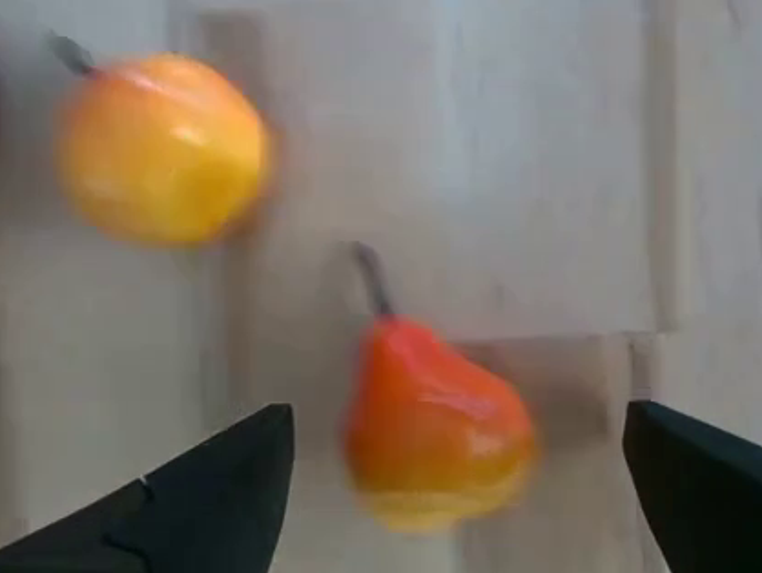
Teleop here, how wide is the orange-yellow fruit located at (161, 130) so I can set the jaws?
3.1 cm.
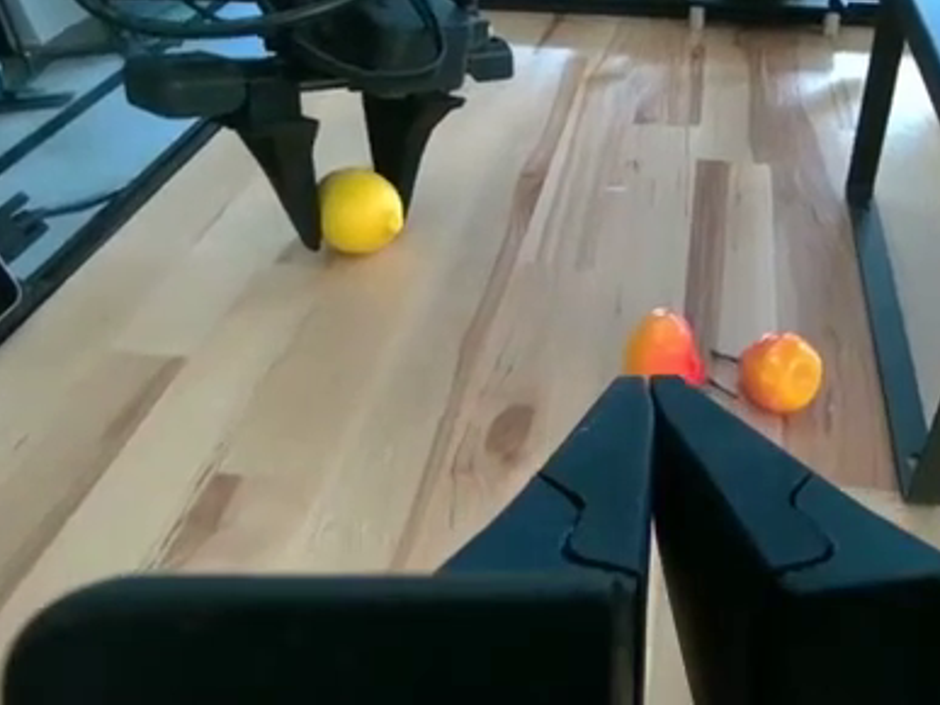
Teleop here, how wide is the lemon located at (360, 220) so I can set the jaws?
3.9 cm.
